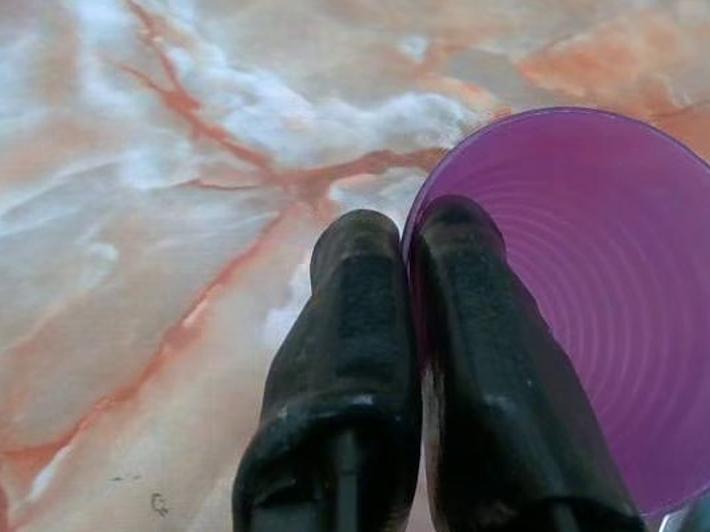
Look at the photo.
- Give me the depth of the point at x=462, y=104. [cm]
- 28.3 centimeters.
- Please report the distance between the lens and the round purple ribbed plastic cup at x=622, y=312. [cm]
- 12.5 centimeters.
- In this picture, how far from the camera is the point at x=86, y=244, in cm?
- 22.3 centimeters.
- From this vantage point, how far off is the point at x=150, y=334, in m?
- 0.204 meters.
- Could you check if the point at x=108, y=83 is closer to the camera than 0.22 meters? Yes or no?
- No.
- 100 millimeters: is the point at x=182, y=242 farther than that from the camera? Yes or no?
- Yes.
